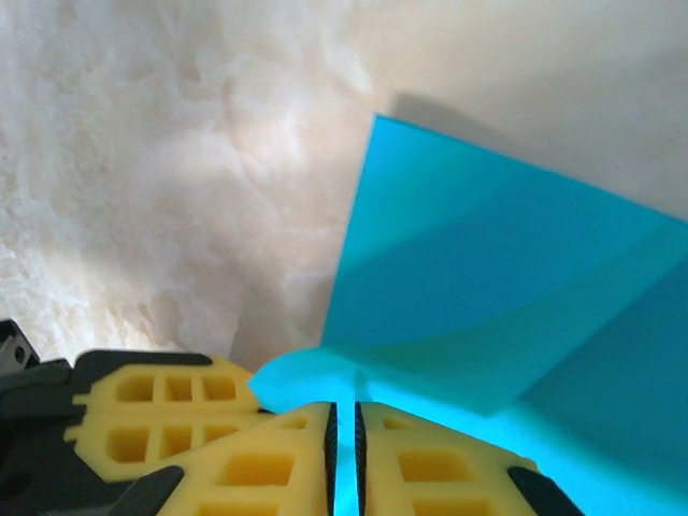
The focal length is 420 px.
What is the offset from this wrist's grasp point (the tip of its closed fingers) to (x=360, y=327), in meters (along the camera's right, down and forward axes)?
(0.004, -0.017, 0.025)

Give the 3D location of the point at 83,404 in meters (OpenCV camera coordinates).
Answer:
(-0.072, 0.039, 0.116)

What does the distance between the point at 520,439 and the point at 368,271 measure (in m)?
0.052

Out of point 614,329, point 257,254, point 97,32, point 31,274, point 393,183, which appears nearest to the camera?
point 614,329

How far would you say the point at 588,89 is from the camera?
0.075 m

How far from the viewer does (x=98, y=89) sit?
186 mm

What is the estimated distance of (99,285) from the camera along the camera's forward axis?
0.761ft

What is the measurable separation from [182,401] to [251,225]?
6.1cm

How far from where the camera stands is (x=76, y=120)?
20.6 centimetres

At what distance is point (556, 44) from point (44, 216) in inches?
11.63

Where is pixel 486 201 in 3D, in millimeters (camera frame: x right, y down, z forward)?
(30, -13, 89)

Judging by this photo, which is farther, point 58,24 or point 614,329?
point 58,24

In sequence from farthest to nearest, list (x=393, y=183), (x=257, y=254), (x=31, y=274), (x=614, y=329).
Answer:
(x=31, y=274), (x=257, y=254), (x=393, y=183), (x=614, y=329)

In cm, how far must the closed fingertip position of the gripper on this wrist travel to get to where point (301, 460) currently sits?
2.9

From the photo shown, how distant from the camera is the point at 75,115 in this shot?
0.675 ft

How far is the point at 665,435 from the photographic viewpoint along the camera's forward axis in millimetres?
78

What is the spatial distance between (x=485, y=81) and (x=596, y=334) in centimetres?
5.5

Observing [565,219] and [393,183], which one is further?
[393,183]

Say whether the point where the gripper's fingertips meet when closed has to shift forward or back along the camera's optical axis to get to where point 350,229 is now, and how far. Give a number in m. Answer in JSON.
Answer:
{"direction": "forward", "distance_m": 0.020}

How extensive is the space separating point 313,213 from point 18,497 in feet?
0.320

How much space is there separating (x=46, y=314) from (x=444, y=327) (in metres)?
0.318

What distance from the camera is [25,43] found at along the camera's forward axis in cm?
22.5

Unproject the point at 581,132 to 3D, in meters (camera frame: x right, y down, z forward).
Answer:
(0.043, -0.024, 0.077)

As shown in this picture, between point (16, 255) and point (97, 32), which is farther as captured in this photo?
point (16, 255)

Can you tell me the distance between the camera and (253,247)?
5.59 inches

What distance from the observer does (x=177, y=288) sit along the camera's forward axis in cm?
17.9

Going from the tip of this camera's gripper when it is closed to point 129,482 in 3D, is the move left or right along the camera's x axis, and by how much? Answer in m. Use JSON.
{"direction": "left", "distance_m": 0.052}
